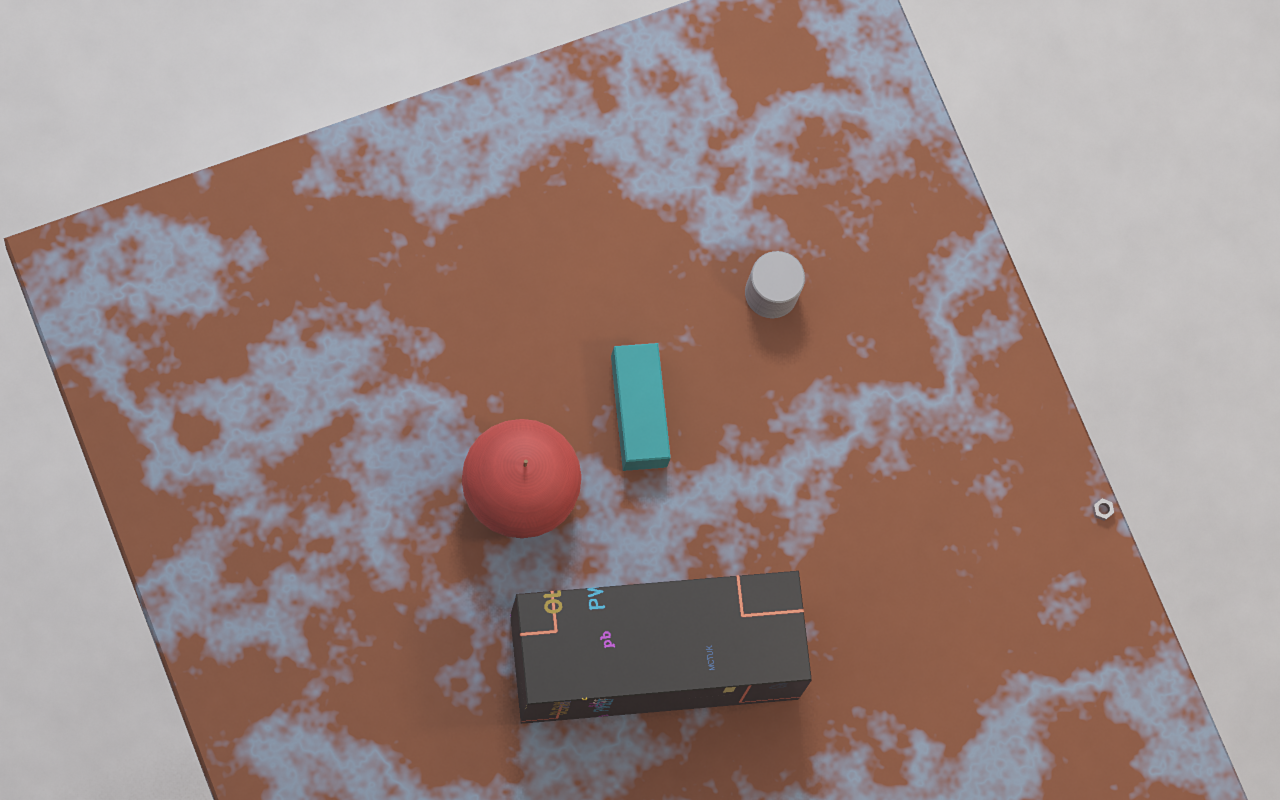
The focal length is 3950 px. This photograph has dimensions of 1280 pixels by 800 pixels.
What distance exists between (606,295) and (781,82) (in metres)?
0.21

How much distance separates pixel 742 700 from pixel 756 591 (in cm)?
8.4

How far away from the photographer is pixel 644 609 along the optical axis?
104.35 inches

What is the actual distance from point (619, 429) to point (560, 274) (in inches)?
4.77

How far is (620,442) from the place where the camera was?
108.14 inches

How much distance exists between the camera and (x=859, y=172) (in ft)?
9.25

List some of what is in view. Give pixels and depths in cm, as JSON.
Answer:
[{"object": "block", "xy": [640, 407], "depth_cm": 273.2}, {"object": "cylinder", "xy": [774, 284], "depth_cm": 275.1}]

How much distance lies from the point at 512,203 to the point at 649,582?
28.9 cm

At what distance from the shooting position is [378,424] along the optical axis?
274.0 cm

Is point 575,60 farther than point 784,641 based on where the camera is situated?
Yes

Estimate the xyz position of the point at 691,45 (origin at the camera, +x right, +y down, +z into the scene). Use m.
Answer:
(0.037, -0.254, 2.834)

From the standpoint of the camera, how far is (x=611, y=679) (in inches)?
103.78

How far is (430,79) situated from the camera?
3.57 m

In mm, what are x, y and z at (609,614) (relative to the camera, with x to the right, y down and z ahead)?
(-20, 144, 2647)

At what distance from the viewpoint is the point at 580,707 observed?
2.66 meters

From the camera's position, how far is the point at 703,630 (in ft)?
8.70

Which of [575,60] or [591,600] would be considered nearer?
[591,600]
